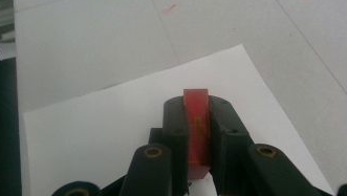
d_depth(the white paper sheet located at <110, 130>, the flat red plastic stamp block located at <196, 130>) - 4.1 cm
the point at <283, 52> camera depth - 15.7 cm
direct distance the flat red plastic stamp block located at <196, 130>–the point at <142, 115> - 5.3 cm
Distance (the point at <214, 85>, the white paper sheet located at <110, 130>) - 7.0 cm
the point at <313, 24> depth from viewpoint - 16.8 cm
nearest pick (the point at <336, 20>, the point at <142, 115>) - the point at <142, 115>
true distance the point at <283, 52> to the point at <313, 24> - 3.7 cm
